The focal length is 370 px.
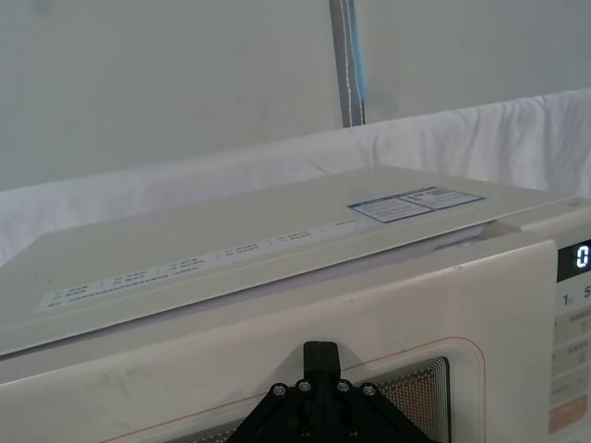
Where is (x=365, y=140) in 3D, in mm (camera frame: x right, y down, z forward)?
(101, -124, 553)

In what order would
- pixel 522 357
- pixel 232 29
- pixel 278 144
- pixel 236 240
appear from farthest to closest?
pixel 232 29, pixel 278 144, pixel 236 240, pixel 522 357

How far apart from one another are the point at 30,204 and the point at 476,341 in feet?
1.608

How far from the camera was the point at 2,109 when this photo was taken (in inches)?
24.28

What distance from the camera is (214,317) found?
0.172m

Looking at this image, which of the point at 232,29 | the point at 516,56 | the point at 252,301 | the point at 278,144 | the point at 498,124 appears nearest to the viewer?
the point at 252,301

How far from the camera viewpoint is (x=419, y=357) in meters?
0.194

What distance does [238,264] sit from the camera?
226 millimetres

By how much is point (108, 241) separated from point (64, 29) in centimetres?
50.8

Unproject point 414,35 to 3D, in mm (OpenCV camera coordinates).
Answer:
(254, -411, 796)

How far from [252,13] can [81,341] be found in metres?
0.706

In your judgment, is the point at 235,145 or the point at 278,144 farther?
the point at 235,145

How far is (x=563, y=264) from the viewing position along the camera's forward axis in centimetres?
23.6

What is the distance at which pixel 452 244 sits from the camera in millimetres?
226

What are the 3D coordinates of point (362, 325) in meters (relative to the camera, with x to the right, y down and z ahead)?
(0.032, 0.051, 0.181)

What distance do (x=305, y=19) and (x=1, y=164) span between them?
620mm

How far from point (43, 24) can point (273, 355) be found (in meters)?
0.731

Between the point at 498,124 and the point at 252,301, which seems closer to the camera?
the point at 252,301

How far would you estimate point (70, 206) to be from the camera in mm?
446

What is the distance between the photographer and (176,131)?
70.0 centimetres

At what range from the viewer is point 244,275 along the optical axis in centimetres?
20.9

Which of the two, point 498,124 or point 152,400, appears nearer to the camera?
point 152,400

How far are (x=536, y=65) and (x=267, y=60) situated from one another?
2.244ft
